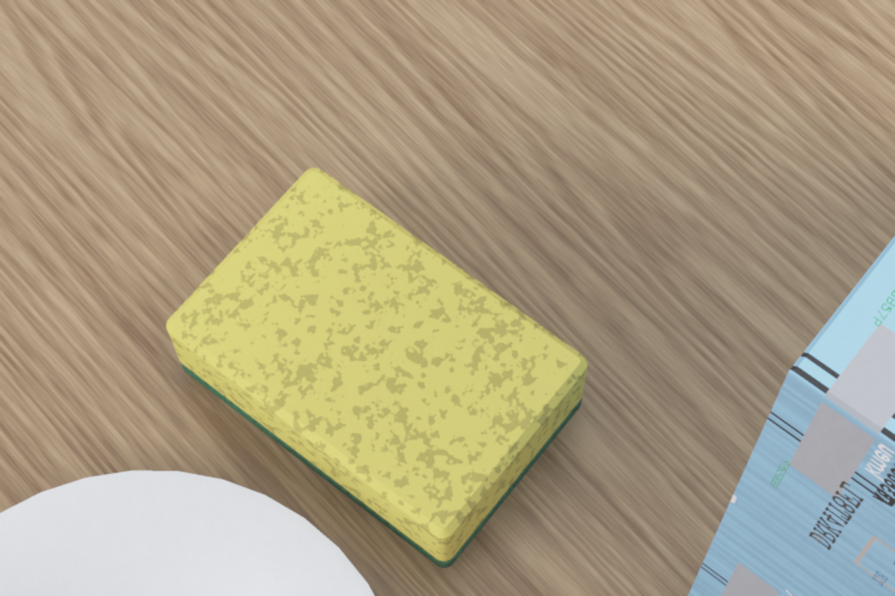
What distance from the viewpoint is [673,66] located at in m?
0.541

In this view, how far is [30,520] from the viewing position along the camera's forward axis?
1.535 feet

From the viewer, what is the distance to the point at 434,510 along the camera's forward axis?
45.1 centimetres

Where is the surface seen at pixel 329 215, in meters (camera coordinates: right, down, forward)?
(-0.033, -0.023, 0.486)

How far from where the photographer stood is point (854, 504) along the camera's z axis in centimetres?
30.3

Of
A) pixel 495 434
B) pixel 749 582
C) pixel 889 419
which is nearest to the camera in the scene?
pixel 889 419

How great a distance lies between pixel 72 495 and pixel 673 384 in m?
0.170

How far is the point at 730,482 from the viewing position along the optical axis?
48.6 centimetres

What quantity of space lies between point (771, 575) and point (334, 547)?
0.142 meters

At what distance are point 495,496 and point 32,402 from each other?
0.448 feet

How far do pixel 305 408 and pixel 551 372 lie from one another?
6.6 cm

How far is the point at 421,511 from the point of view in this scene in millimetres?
451

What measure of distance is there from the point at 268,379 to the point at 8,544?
8.2cm

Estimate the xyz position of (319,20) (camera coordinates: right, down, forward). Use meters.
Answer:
(-0.040, -0.087, 0.550)

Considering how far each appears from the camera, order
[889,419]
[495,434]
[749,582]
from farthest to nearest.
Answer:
[495,434] → [749,582] → [889,419]

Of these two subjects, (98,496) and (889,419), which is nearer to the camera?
(889,419)

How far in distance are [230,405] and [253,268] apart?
0.042 meters

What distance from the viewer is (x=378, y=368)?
1.532 feet

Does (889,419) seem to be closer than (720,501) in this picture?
Yes

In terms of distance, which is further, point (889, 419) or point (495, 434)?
point (495, 434)

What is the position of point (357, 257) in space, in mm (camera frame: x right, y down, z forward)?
(-25, -11, 480)

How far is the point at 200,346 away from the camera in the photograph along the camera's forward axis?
470 mm

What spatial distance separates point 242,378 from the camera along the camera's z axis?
0.466 meters
